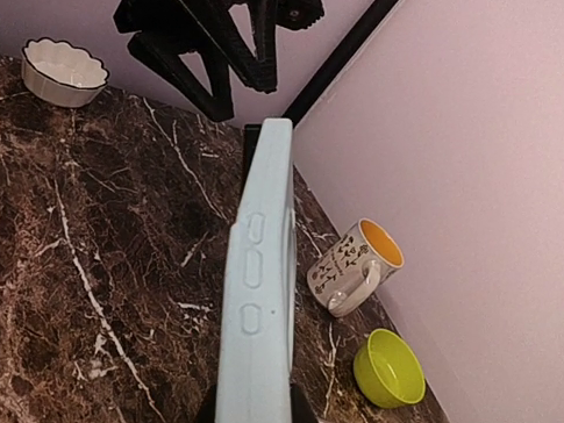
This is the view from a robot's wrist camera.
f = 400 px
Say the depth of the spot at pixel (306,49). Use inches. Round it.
32 in
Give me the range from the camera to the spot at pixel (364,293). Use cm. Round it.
47 cm
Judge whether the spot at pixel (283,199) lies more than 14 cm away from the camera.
no
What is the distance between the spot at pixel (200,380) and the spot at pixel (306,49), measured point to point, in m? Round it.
0.71 m
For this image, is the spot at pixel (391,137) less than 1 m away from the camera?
yes
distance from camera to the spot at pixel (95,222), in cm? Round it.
39 cm
